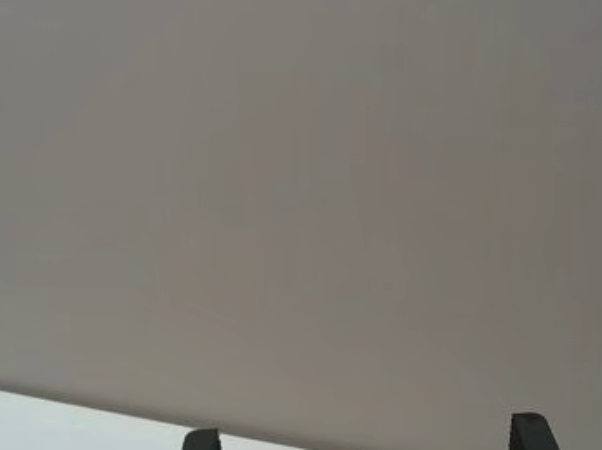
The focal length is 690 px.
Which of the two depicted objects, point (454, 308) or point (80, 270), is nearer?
point (454, 308)

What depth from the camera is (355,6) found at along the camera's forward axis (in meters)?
0.355

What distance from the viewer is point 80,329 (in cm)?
51.6

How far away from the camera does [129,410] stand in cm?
53.2

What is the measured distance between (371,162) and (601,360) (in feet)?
0.578

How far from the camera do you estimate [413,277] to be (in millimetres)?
405

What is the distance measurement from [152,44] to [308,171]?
0.378 feet

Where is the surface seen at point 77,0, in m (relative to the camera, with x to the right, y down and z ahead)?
(-0.128, -0.129, 0.410)

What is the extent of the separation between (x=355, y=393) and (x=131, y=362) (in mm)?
172

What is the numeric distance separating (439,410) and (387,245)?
120mm

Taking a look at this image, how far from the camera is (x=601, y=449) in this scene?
406mm

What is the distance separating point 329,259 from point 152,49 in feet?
0.526

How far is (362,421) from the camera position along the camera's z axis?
460 millimetres

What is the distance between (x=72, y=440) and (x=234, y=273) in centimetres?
16.6

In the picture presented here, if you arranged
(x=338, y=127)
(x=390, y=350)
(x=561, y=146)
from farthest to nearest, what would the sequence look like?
1. (x=390, y=350)
2. (x=338, y=127)
3. (x=561, y=146)

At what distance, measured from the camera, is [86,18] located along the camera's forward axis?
0.413 meters

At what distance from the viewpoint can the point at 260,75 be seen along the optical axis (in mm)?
389

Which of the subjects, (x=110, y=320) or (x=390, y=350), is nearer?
(x=390, y=350)

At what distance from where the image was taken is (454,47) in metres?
0.346

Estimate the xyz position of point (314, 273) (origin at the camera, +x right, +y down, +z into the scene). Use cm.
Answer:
(0.9, 3.1, 42.8)

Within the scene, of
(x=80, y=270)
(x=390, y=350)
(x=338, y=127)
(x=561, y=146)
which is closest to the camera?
(x=561, y=146)

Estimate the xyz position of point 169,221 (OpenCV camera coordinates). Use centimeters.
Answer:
(-8.4, -0.2, 45.1)

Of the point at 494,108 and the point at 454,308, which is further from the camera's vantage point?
the point at 454,308
